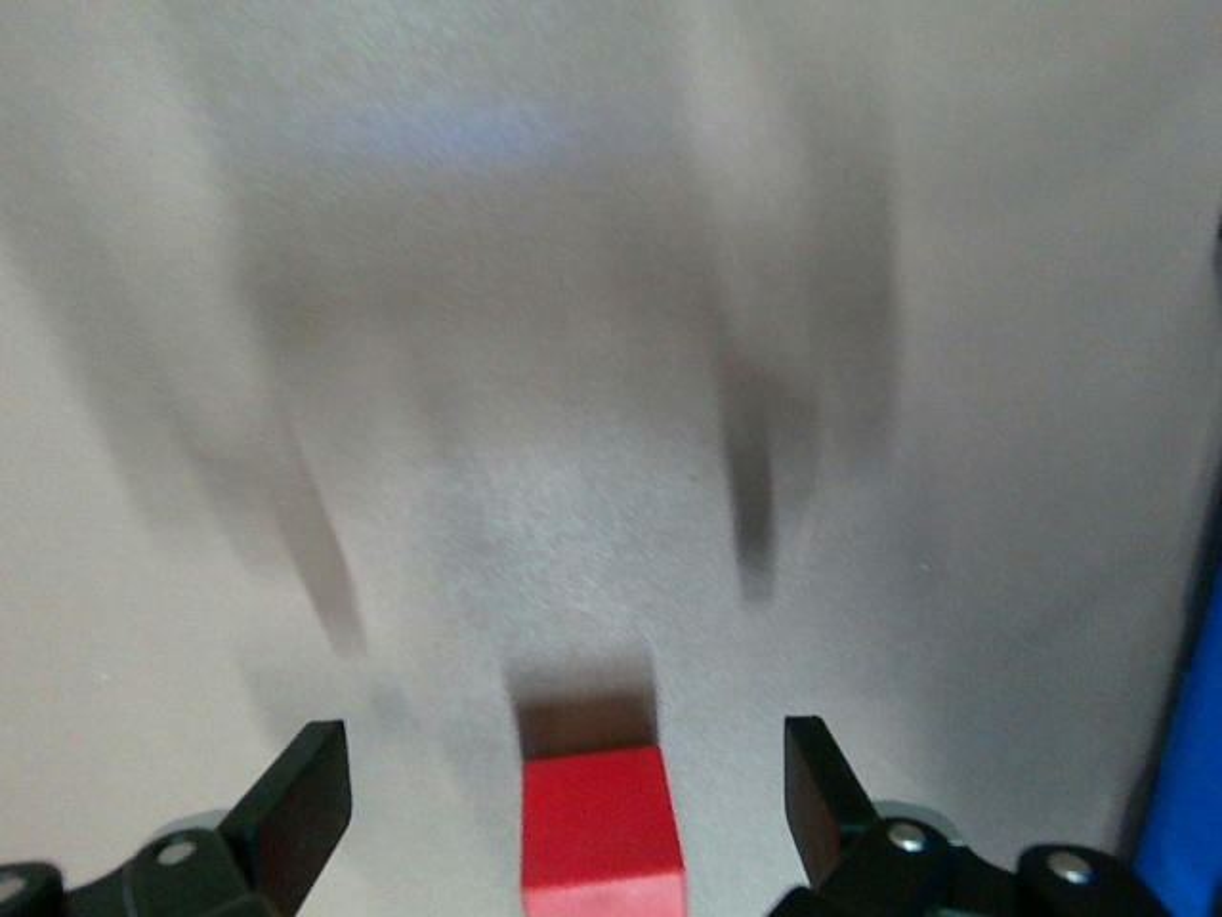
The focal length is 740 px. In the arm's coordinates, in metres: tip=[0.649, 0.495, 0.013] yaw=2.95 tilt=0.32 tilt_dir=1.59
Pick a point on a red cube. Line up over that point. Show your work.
Red cube: at (600, 820)
Going straight down, the gripper lands at: (564, 685)
Offset right in the picture ≈ 0.007 m
Offset up in the picture ≈ -0.018 m
Picture right, in the arm's axes = (cos(yaw), sin(yaw)) = (cos(2.95), sin(2.95)) = (-0.982, 0.190)
Picture up, in the arm's axes = (-sin(yaw), cos(yaw)) = (-0.190, -0.982)
Move = offset right × picture right + offset up × picture up = 0.007 × (-0.982, 0.190) + (-0.018) × (-0.190, -0.982) = (-0.003, 0.019) m
Goal = tip + move = (0.649, 0.495) + (-0.003, 0.019) = (0.646, 0.514) m
Length of the move = √((-0.003)² + 0.019²) = 0.019 m
Already lined up (within 0.02 m)? 0.019 < 0.02, so yes
